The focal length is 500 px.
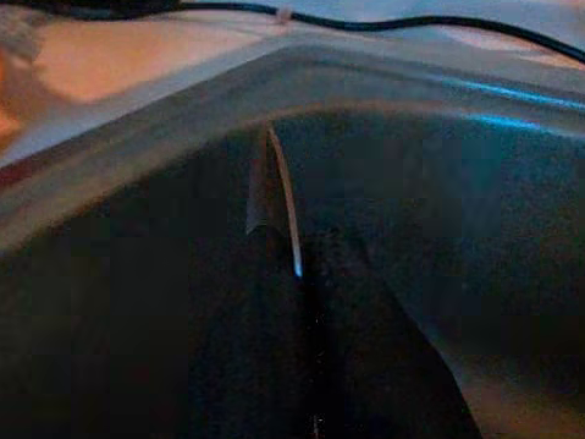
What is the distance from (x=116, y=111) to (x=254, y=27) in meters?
0.155

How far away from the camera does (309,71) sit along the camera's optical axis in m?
0.272

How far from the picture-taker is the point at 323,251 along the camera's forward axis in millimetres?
85

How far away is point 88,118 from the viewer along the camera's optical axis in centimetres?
21.2

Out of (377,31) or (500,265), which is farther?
(377,31)

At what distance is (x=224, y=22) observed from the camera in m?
0.346

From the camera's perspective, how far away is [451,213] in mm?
260

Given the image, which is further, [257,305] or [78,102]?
[78,102]

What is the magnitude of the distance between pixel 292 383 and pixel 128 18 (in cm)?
36.0

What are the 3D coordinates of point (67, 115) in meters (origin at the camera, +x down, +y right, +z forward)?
(-0.047, -0.102, 0.213)

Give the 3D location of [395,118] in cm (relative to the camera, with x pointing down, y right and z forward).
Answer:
(-5.1, 5.1, 24.7)

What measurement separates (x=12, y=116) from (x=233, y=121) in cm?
9.9

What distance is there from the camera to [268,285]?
0.074 meters

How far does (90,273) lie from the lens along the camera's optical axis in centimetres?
16.7

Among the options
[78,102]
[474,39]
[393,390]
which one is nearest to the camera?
[393,390]

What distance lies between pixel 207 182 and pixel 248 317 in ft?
0.484

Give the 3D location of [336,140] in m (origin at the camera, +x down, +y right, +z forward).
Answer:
(-0.040, 0.022, 0.246)

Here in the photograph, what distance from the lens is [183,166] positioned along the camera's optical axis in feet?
0.648

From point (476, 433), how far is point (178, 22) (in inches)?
13.71

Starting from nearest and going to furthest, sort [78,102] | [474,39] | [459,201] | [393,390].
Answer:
1. [393,390]
2. [78,102]
3. [459,201]
4. [474,39]

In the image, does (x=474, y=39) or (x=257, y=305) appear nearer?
(x=257, y=305)

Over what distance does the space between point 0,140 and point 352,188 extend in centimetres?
16.6

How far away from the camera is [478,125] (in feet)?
0.788
